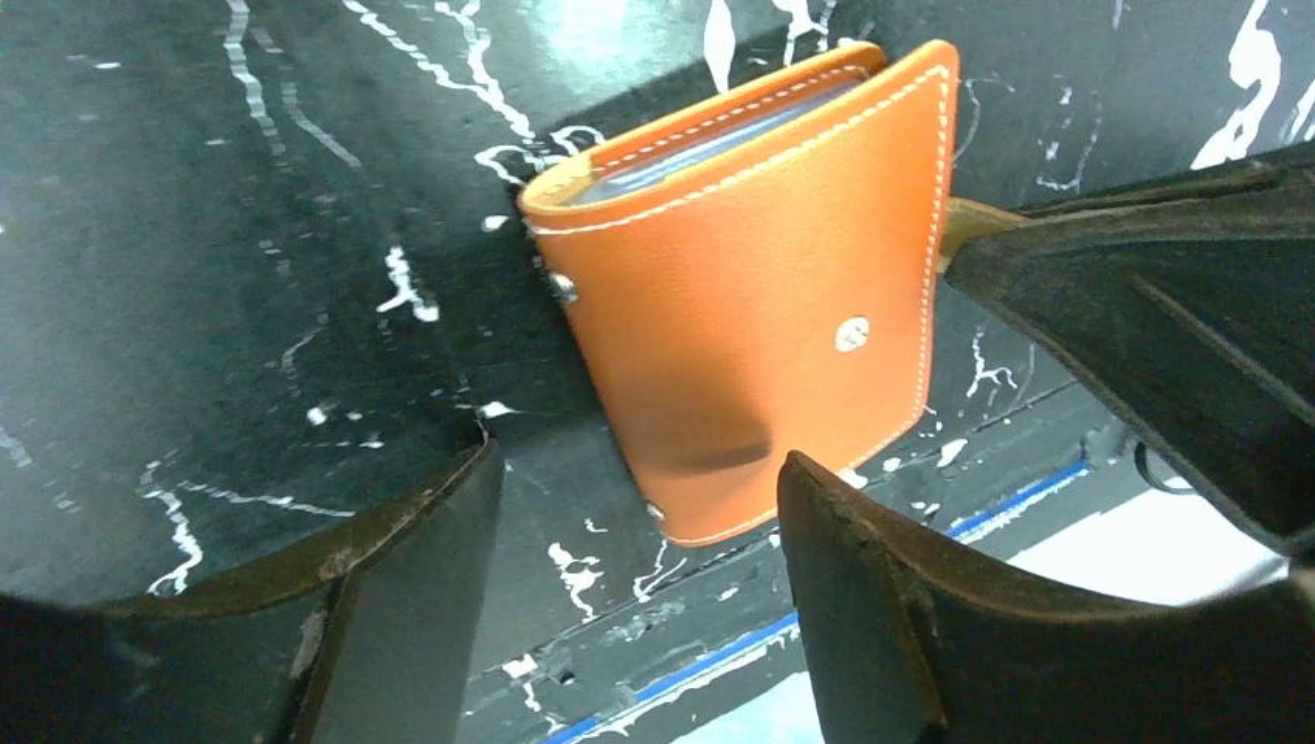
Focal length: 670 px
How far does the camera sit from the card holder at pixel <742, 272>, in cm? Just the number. 11.8
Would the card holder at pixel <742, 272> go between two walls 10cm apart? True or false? true
